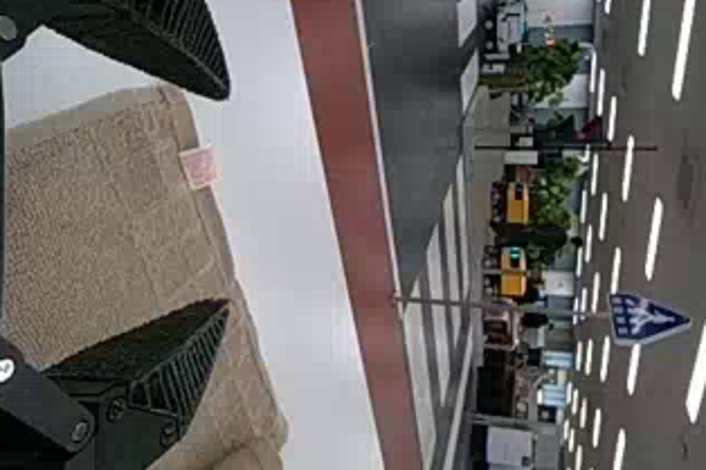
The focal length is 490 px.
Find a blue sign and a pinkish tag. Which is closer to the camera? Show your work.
Blue sign: at (644, 320), depth ≈ 316.6 cm
Pinkish tag: at (198, 160), depth ≈ 31.4 cm
Compare the depths: 31.4 < 316.6
Closer to the camera: pinkish tag
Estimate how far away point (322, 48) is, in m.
2.46
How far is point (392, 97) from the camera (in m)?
3.61
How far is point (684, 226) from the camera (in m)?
5.55
